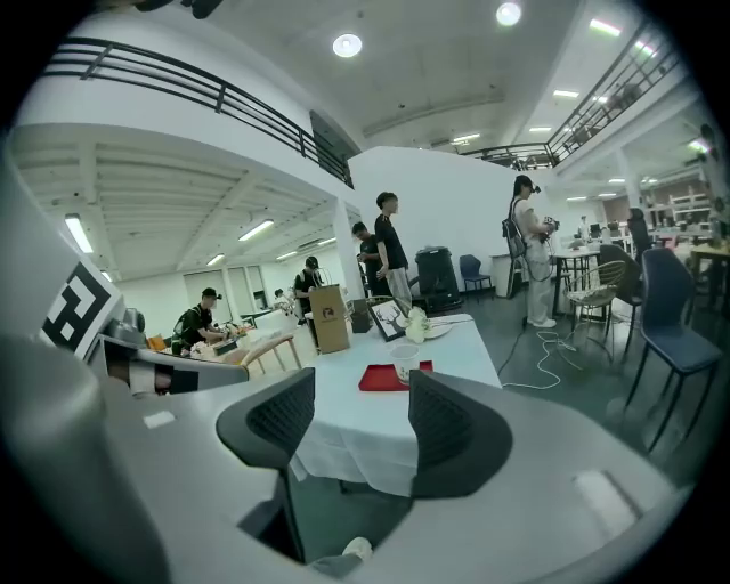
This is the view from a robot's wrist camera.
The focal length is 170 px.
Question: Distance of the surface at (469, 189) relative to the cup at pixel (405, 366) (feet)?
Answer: About 11.5 feet

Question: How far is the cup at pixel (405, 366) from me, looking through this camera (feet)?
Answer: About 1.3 feet

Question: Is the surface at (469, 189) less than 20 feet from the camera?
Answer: Yes

